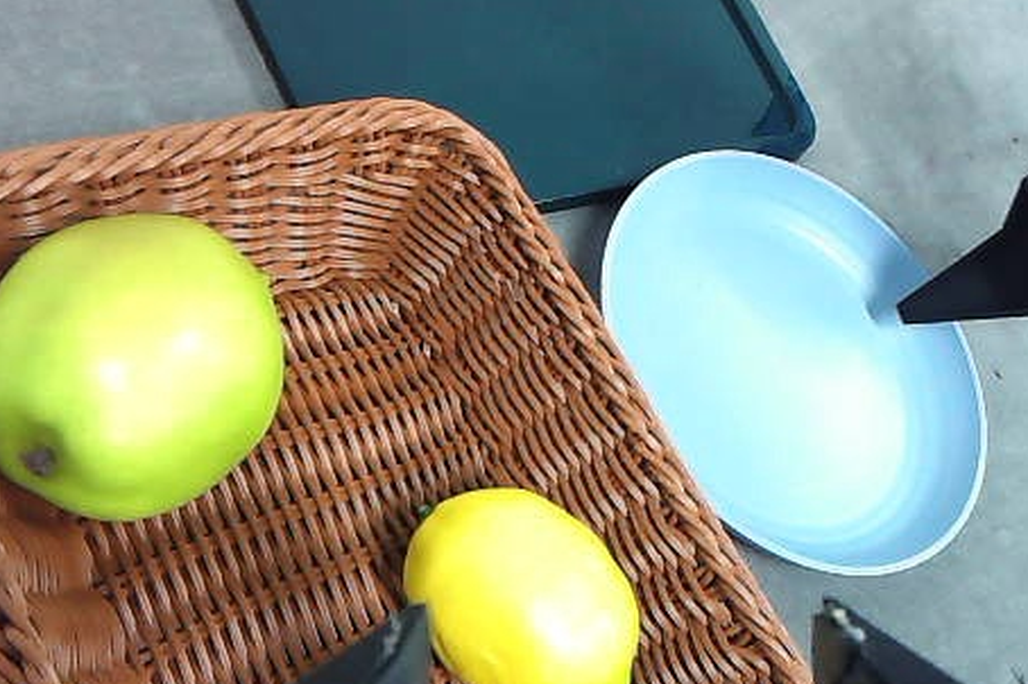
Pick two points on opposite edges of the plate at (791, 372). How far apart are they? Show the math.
Physical span ≈ 20.2 cm
Edges: (678, 160), (924, 561)
Span in the image = √((924 − 678)² + (561 − 160)²) = 470 px
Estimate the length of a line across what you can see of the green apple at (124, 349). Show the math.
Physical span ≈ 7.8 cm
Edges: (124, 216), (124, 519)
Span in the image = 519 − 216 = 303 px
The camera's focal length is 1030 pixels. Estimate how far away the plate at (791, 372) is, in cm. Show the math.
Depth = focal length × physical span / span in the image = 1030 × 20.2 / 470 = 44.3 cm
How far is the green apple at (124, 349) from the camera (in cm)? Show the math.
Depth = focal length × physical span / span in the image = 1030 × 7.8 / 303 = 26.5 cm
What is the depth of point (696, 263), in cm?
46.2
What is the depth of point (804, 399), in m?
0.463
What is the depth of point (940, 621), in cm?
45.1
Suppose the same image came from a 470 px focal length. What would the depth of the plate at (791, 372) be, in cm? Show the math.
Depth = focal length × physical span / span in the image = 470 × 20.2 / 470 = 20.2 cm
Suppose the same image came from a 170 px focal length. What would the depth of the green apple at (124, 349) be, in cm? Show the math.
Depth = focal length × physical span / span in the image = 170 × 7.8 / 303 = 4.4 cm
